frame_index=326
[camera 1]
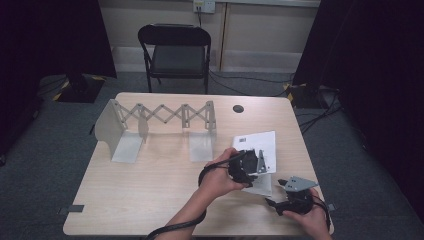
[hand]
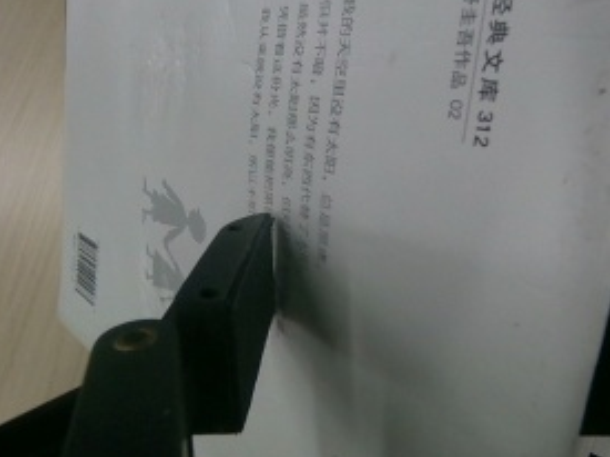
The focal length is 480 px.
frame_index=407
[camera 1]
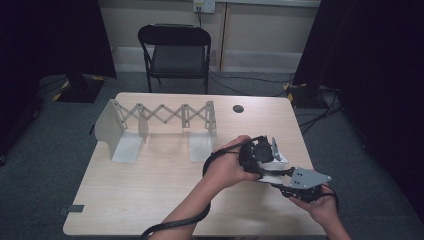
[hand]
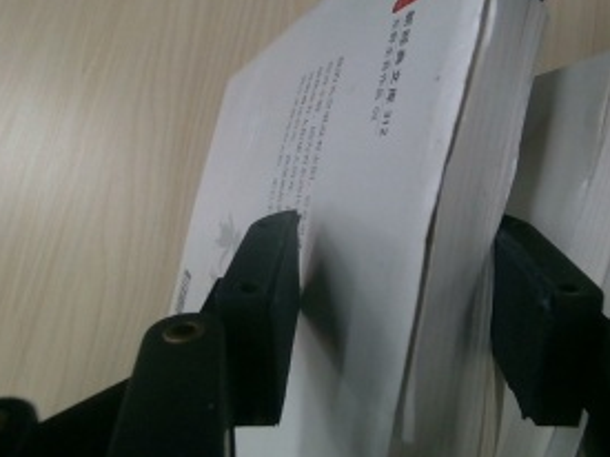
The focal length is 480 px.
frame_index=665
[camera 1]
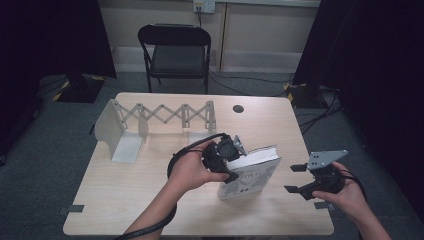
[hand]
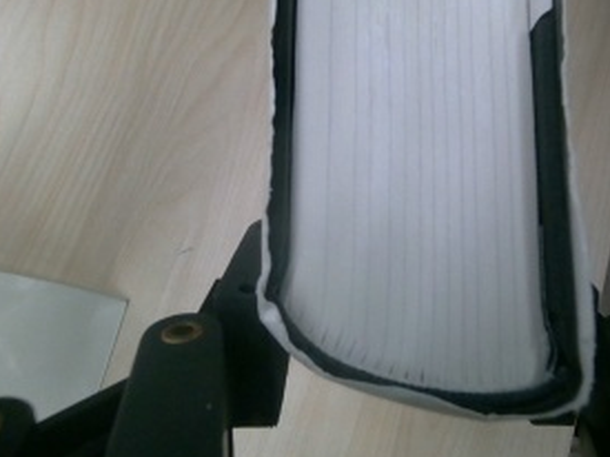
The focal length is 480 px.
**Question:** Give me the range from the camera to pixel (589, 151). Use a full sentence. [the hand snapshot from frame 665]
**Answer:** As far as I can tell, pixel (589, 151) is 27.1 cm from the camera.

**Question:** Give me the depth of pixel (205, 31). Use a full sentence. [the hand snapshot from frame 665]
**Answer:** The picture puts pixel (205, 31) at a depth of 30.9 cm.

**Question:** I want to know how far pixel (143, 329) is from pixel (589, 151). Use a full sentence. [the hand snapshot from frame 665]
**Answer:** From pixel (143, 329) to pixel (589, 151) it is 27.6 cm.

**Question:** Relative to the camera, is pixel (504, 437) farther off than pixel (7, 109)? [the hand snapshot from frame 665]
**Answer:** No

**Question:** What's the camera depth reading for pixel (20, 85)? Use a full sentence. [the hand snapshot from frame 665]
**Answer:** Relative to the camera, pixel (20, 85) sits at a depth of 31.1 cm.

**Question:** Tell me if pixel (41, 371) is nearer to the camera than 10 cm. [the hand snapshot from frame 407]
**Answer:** No

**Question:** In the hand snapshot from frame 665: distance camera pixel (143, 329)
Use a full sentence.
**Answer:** Pixel (143, 329) sits 27.2 cm from the camera.

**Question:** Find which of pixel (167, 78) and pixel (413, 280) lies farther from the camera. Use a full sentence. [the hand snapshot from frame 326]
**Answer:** Of the pair pixel (167, 78) and pixel (413, 280), the one farther out is pixel (167, 78).

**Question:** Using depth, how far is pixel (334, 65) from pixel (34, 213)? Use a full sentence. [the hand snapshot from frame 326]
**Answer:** Pixel (34, 213) lies at a distance from pixel (334, 65) of about 28.1 cm.

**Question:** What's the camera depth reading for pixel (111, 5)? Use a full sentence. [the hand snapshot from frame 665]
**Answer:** From the lens, pixel (111, 5) is about 31.8 cm away.

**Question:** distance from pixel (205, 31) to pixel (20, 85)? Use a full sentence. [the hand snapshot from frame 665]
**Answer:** Measured in 3D, the distance from pixel (205, 31) to pixel (20, 85) is 12.0 cm.

